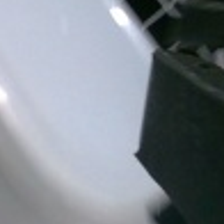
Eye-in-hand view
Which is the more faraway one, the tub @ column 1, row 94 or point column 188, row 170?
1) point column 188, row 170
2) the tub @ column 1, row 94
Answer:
2) the tub @ column 1, row 94
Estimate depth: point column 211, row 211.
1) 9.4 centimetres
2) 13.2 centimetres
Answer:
1) 9.4 centimetres
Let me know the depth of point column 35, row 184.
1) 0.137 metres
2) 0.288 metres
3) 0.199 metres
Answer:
2) 0.288 metres
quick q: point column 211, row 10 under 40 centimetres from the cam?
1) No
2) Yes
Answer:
2) Yes
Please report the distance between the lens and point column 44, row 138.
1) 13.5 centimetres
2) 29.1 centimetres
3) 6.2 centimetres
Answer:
2) 29.1 centimetres
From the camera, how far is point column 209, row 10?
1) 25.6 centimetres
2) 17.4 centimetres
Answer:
1) 25.6 centimetres
